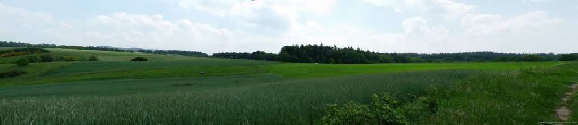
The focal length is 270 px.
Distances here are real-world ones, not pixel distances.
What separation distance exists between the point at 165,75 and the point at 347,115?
38737 mm

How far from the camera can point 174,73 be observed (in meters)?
41.1

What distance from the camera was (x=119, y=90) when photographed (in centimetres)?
2394

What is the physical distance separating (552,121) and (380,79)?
9.04 meters

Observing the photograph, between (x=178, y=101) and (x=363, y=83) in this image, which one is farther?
(x=363, y=83)

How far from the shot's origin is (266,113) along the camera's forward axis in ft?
19.0

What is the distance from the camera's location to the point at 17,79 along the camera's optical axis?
36.0m

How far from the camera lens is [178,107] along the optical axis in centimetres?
594

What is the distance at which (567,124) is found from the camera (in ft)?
15.2

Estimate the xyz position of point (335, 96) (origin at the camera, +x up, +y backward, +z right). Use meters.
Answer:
(-1.00, -8.09, 1.37)

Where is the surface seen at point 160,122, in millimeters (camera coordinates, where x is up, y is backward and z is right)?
(-1057, -4762, -2258)

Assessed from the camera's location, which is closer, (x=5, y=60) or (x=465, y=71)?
(x=465, y=71)

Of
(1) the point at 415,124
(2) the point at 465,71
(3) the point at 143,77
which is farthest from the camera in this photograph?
(3) the point at 143,77

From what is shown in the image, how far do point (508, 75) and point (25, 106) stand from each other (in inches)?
707

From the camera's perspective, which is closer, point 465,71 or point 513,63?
point 465,71

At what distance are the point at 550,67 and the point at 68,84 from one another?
4272 centimetres

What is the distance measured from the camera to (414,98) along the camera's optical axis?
8797 mm

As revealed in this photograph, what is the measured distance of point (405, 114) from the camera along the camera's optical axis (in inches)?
243

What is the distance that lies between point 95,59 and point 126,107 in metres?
78.2

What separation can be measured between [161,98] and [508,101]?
9.53 m

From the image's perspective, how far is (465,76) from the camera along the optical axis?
14.7 meters

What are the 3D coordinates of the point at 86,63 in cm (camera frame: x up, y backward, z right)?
(-16, -5222, -3901)

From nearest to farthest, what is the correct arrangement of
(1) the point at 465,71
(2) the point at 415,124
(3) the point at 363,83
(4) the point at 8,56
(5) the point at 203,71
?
1. (2) the point at 415,124
2. (3) the point at 363,83
3. (1) the point at 465,71
4. (5) the point at 203,71
5. (4) the point at 8,56
